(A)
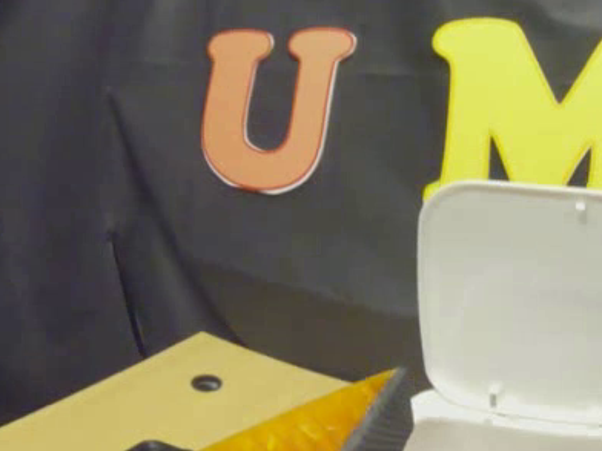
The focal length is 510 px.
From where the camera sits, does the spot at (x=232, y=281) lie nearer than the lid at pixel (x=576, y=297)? nope
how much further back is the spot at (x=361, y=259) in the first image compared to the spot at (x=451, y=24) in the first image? Subtracting the depth of the spot at (x=451, y=24) in the first image from that of the spot at (x=361, y=259) in the first image gives 14.9 cm.
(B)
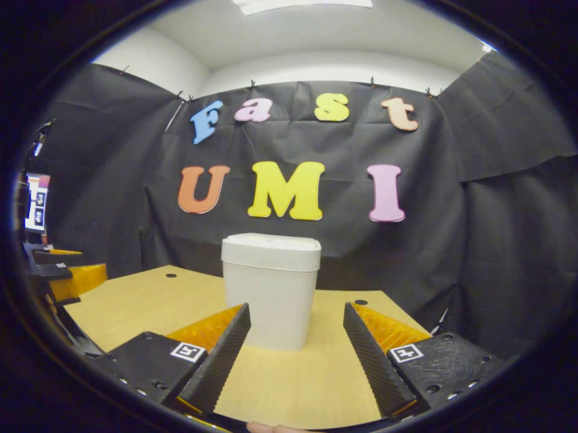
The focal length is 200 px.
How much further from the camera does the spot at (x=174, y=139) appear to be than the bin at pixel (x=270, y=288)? Compared with the bin at pixel (x=270, y=288), the spot at (x=174, y=139) is farther from the lens by 69.3 cm.
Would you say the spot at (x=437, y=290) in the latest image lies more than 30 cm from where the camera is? yep
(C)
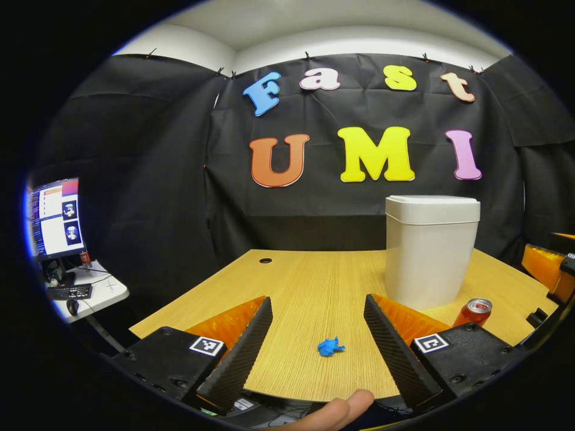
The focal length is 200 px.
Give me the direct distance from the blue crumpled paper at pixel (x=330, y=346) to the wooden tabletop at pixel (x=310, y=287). A string stretched from the blue crumpled paper at pixel (x=330, y=346) to the wooden tabletop at pixel (x=310, y=287) would measure 25.9 cm.
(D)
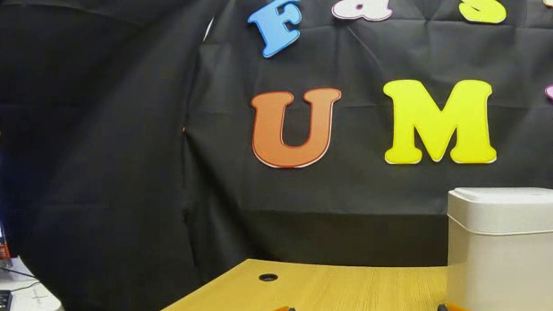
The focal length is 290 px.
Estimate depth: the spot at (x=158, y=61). Measured from the camera, the spot at (x=158, y=61) is 91.1 cm away.
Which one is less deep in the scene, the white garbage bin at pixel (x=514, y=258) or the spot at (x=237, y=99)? Between the white garbage bin at pixel (x=514, y=258) and the spot at (x=237, y=99), the one more in the foreground is the white garbage bin at pixel (x=514, y=258).
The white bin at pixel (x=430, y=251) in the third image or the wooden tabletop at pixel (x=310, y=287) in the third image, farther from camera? Checking the white bin at pixel (x=430, y=251) in the third image against the wooden tabletop at pixel (x=310, y=287) in the third image, the farther from the camera turns out to be the wooden tabletop.
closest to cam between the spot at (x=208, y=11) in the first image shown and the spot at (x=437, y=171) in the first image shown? Comparing how far the spot at (x=208, y=11) in the first image shown and the spot at (x=437, y=171) in the first image shown are from the camera, the nearer is the spot at (x=437, y=171) in the first image shown.
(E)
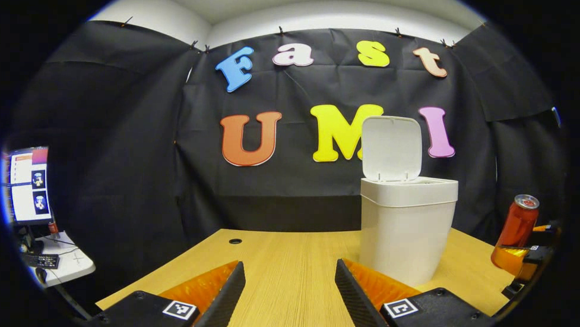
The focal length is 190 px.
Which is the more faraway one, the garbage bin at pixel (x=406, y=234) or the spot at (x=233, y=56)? Between the garbage bin at pixel (x=406, y=234) and the spot at (x=233, y=56), the one lying at greater depth is the spot at (x=233, y=56).
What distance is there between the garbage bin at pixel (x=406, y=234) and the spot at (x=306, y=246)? The vector from the garbage bin at pixel (x=406, y=234) to the spot at (x=306, y=246) has a length of 41.1 cm.
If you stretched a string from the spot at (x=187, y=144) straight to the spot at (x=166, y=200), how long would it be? The estimated distance from the spot at (x=166, y=200) to the spot at (x=187, y=144) is 32.0 cm.
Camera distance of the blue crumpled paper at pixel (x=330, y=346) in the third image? The camera sees the blue crumpled paper at pixel (x=330, y=346) in the third image at a depth of 23.2 cm.
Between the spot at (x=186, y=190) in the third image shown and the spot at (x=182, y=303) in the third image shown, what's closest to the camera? When the spot at (x=186, y=190) in the third image shown and the spot at (x=182, y=303) in the third image shown are compared by distance to the camera, the closer is the spot at (x=182, y=303) in the third image shown.
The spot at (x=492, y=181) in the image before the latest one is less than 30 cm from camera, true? nope
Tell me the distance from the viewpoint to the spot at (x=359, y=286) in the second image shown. The z-distance from the camera to the spot at (x=359, y=286) in the second image shown is 79.9 cm.
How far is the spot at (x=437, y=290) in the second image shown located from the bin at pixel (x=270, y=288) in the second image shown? The straight-line distance between the spot at (x=437, y=290) in the second image shown and the bin at pixel (x=270, y=288) in the second image shown is 85.6 cm.
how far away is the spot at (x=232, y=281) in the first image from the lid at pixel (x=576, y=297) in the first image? Measured point to point, the lid at pixel (x=576, y=297) in the first image and the spot at (x=232, y=281) in the first image are 73.0 cm apart.
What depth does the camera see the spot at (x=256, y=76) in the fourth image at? The estimated depth of the spot at (x=256, y=76) in the fourth image from the camera is 98.5 cm.
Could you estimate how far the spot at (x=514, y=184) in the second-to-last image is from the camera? The distance between the camera and the spot at (x=514, y=184) in the second-to-last image comes out to 59.9 cm.
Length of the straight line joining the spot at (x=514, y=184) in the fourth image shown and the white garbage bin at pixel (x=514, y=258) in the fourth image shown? The spot at (x=514, y=184) in the fourth image shown and the white garbage bin at pixel (x=514, y=258) in the fourth image shown sit about 55.8 cm from each other.
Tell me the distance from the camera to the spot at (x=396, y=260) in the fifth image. The estimated depth of the spot at (x=396, y=260) in the fifth image from the camera is 27.8 cm.
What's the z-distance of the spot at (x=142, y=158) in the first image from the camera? The distance from the camera to the spot at (x=142, y=158) in the first image is 98.8 cm.
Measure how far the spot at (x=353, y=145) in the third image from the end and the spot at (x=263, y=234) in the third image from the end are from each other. The segment joining the spot at (x=353, y=145) in the third image from the end and the spot at (x=263, y=234) in the third image from the end has a length of 61.7 cm.
